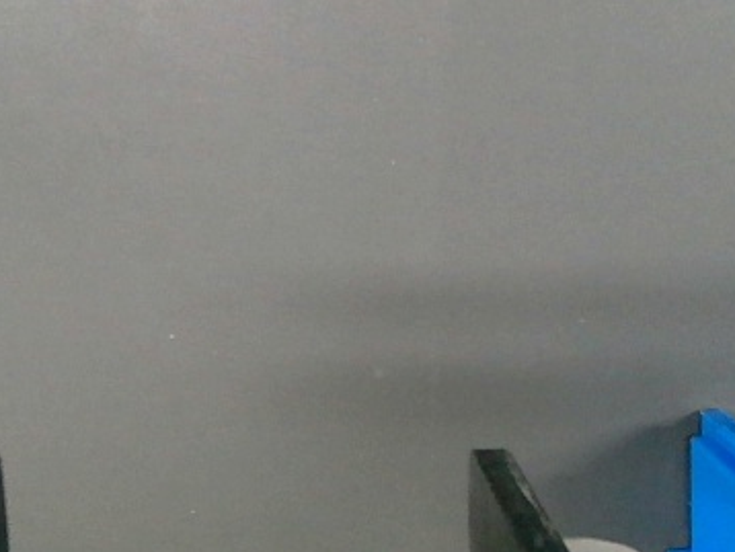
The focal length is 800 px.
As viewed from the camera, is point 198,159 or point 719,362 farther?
point 719,362

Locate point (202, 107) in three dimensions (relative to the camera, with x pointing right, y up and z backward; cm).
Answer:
(-12.0, 12.2, -56.0)

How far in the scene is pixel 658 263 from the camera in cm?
61.2

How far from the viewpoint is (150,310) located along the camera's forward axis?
1.941ft

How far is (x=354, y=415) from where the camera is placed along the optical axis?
622 millimetres

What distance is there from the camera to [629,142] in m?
0.589

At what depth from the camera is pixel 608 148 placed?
0.589m

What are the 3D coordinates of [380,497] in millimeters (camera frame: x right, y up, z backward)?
(9, -171, -639)

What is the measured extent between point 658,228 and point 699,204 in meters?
0.034

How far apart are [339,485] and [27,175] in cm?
33.5

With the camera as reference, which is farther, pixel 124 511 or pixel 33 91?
pixel 124 511

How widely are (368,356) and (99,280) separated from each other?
210 mm

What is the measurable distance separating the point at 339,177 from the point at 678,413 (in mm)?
316

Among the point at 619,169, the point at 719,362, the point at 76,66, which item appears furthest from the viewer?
the point at 719,362

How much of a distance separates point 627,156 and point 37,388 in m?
0.474

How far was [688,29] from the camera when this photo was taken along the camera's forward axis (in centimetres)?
57.3

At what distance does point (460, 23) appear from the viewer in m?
0.559

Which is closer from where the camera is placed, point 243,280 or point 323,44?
point 323,44

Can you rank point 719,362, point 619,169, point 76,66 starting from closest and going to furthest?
point 76,66, point 619,169, point 719,362

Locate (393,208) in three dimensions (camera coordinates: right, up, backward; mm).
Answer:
(18, 50, -587)

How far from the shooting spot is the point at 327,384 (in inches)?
24.21

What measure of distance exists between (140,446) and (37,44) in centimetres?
31.3

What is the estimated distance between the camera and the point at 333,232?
0.588 metres
